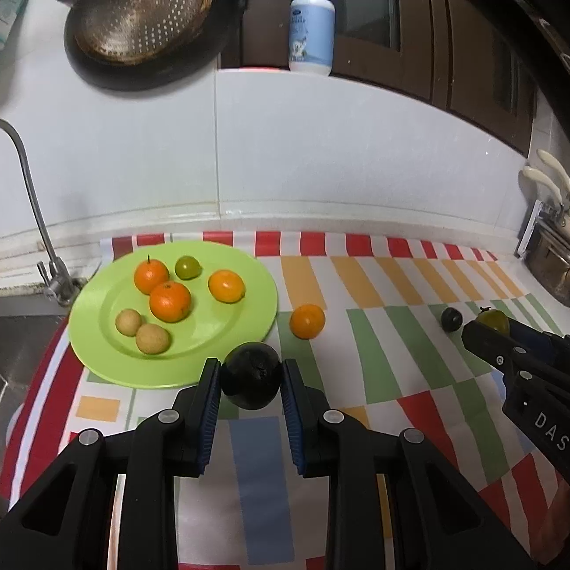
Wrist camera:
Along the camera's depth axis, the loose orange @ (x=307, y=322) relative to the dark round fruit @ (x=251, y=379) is farther.
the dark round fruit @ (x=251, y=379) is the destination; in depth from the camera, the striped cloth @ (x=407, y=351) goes closer
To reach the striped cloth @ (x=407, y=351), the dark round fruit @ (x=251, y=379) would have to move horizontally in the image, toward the right.
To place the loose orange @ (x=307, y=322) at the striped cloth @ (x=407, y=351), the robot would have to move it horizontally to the right in the image.
